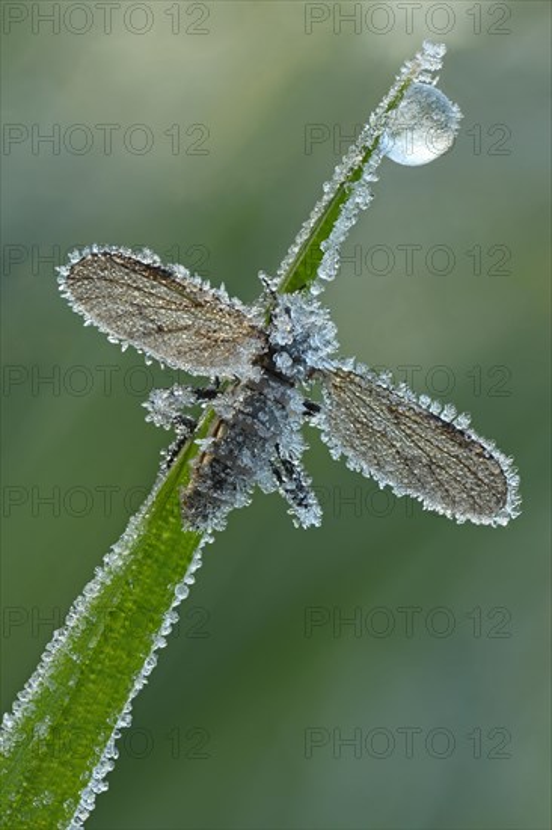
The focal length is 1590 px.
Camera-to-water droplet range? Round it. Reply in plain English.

About 5 centimetres from the camera.

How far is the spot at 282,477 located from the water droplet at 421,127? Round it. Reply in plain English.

Approximately 1 centimetre.

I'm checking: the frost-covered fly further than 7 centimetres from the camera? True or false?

false

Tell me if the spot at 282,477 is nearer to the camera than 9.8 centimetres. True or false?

true

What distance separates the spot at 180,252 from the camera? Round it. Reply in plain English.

It's 5 centimetres away.

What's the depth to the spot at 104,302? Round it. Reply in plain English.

Somewhere near 5 centimetres.

